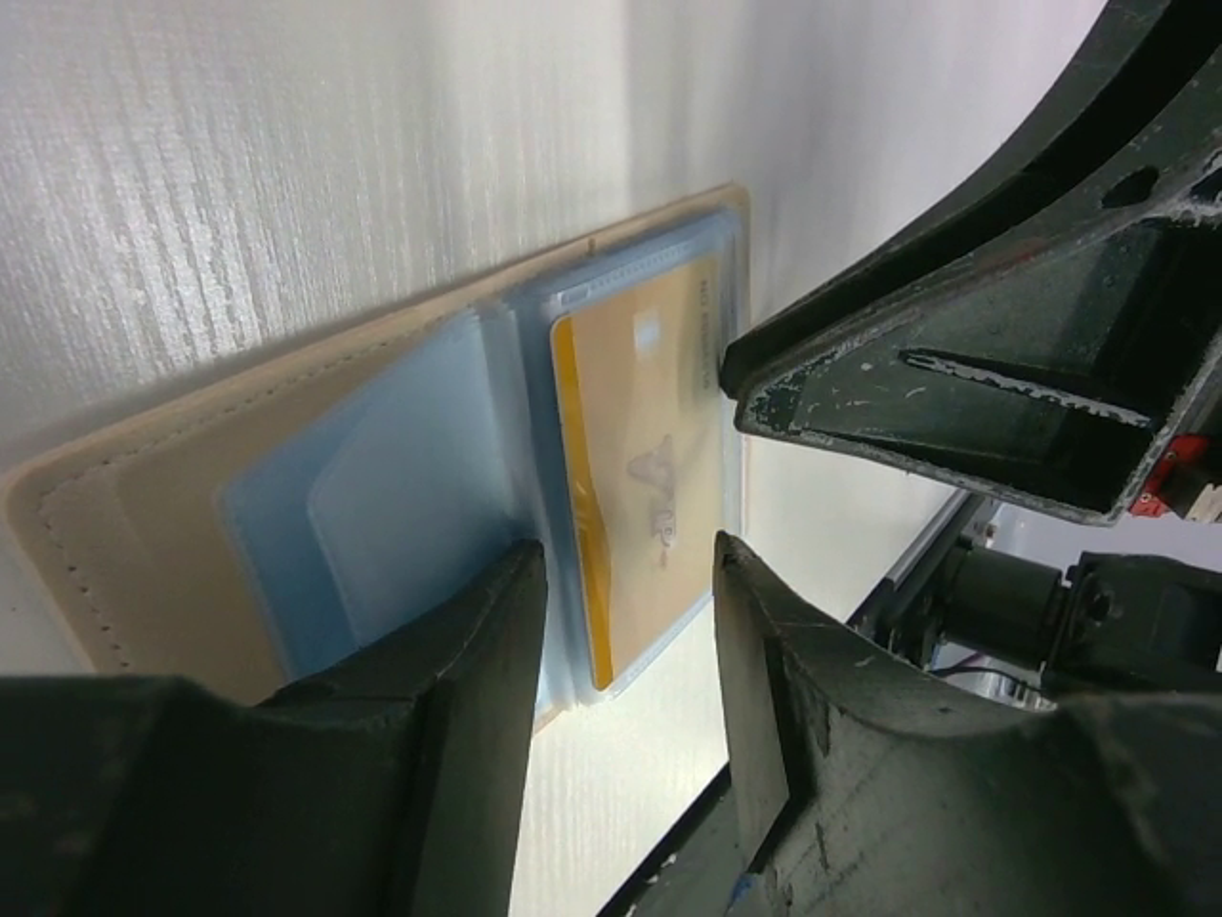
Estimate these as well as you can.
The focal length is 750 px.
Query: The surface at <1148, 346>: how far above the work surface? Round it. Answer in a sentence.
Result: Its height is 4 in.
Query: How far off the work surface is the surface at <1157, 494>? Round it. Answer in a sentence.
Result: Its height is 4 in.
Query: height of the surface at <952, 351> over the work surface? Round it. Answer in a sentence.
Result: It's 2 in up.
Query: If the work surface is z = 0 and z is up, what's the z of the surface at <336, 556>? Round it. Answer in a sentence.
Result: Its height is 0 in.
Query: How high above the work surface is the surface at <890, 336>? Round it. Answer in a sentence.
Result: It's 2 in up.
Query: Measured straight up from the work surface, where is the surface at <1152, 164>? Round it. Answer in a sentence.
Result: It's 3 in up.
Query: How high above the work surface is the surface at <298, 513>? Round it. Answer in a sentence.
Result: Its height is 0 in.
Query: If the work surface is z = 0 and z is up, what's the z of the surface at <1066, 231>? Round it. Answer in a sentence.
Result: It's 3 in up.
